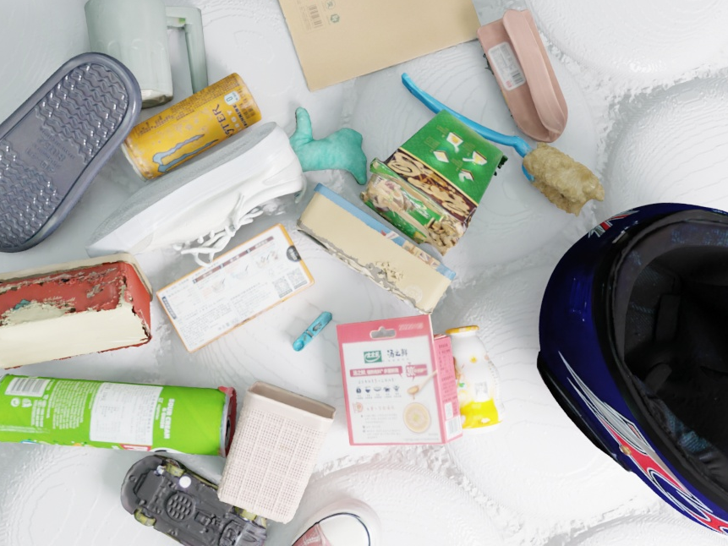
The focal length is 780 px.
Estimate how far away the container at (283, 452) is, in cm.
78.3
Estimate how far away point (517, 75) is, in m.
0.806
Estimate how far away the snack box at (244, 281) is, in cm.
82.9
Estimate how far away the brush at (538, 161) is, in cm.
83.7
